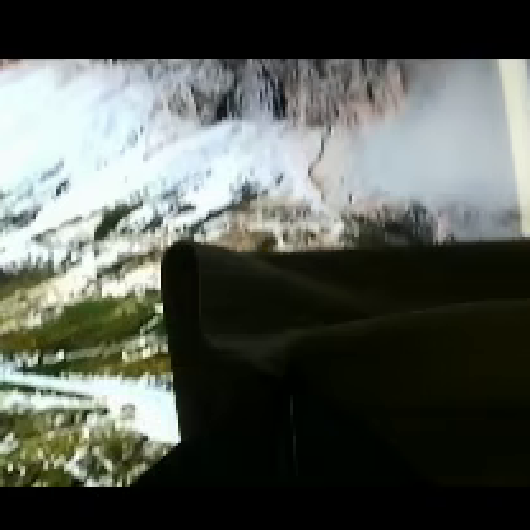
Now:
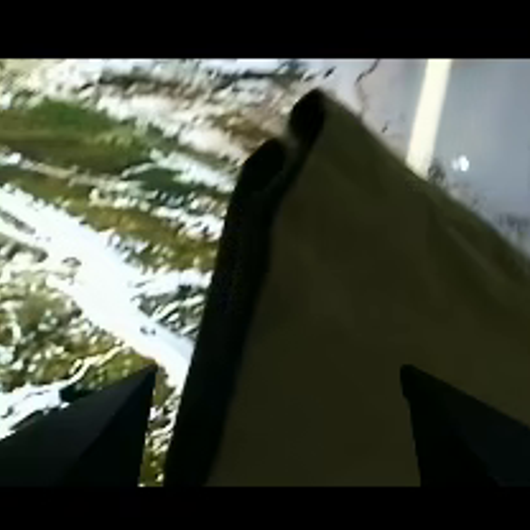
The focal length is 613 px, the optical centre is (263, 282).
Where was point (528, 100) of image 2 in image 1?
[493, 106]
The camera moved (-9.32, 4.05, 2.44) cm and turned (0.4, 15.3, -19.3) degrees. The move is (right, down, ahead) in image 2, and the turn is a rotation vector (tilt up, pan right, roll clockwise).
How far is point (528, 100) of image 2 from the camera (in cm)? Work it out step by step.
Match in image 1: (493, 106)
Lens distortion: small
Corrected for the turn = (493, 106) rotated by (-0.4, -15.3, 19.3) degrees = (362, 176)
Parallax in x = 362 − 528 = -166 px
Pixels from centre = 362 − 263 = 99 px
Depth = (focal length × move right − pixels from centre × move ahead) / parallax = (613 × (-9.32) − 99 × 2.44) / (-166) = (-5713.16 − 241.56) / (-166) = -5954.72 / (-166) = 35.9 cm
